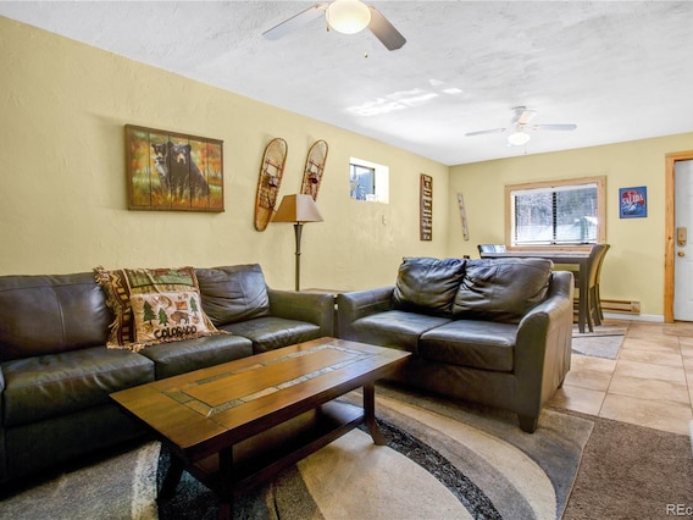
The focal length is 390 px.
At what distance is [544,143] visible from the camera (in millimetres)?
4981

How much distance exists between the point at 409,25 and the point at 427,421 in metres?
2.28

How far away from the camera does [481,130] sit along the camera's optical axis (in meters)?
4.42

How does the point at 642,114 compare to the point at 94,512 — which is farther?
the point at 642,114

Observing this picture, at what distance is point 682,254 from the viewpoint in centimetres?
461

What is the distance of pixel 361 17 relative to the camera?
1.77m

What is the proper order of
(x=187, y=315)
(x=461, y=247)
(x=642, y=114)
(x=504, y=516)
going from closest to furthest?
(x=504, y=516)
(x=187, y=315)
(x=642, y=114)
(x=461, y=247)

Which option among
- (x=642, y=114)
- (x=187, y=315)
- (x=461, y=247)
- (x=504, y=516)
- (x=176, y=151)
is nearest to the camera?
(x=504, y=516)

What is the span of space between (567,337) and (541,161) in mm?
3861

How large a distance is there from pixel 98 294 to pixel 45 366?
606mm

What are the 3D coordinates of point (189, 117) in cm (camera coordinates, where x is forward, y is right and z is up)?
(304, -122, 111)

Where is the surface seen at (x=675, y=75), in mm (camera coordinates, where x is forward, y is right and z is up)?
(2969, 2574, 1446)

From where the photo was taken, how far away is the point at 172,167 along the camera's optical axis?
2913mm

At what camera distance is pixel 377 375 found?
1.72m

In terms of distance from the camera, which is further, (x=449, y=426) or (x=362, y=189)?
(x=362, y=189)

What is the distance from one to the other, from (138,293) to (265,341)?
797 millimetres

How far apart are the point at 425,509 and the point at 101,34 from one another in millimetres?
3067

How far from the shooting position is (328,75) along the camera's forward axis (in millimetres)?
2969

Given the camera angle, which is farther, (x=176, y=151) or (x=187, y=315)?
(x=176, y=151)

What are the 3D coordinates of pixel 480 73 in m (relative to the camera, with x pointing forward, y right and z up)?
(2.94, 1.02, 1.42)

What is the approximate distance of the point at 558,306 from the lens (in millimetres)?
2180

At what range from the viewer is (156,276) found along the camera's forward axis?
247 cm

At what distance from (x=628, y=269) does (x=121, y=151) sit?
226 inches
